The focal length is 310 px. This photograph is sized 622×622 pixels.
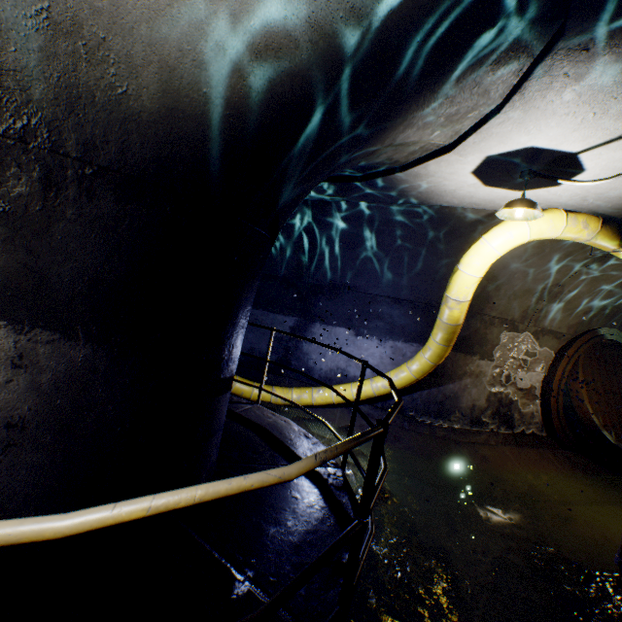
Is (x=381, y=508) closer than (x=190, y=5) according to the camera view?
No

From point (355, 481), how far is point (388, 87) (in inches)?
195

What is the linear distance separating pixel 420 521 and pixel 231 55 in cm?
555

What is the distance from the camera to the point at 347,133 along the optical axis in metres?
2.48

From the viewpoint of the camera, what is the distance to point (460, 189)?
4379mm

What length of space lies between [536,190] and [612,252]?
1829 millimetres

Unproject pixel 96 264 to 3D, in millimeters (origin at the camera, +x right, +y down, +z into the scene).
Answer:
(-1186, -256, 1722)

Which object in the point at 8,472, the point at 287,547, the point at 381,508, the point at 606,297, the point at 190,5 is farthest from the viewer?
the point at 606,297

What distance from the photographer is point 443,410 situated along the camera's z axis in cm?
679

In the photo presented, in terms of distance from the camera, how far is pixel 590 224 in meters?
4.29

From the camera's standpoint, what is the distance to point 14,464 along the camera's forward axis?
1.70m

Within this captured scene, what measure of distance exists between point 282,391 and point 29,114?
635 cm

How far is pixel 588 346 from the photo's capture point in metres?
7.34

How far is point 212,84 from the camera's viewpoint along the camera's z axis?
64.7 inches

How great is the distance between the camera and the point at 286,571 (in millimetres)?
2051

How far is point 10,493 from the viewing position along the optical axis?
67.4 inches

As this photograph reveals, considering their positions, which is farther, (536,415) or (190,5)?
(536,415)

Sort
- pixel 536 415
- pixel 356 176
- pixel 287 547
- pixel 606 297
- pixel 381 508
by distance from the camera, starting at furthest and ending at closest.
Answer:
pixel 536 415 → pixel 606 297 → pixel 356 176 → pixel 381 508 → pixel 287 547

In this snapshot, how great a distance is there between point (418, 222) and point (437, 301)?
71.1 inches

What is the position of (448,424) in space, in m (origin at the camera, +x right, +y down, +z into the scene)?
(3.01, 2.47, 6.80)

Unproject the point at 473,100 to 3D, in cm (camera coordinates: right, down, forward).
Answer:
(142, -184, 272)

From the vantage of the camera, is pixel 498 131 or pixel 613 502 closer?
pixel 498 131

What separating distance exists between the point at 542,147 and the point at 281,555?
14.1ft
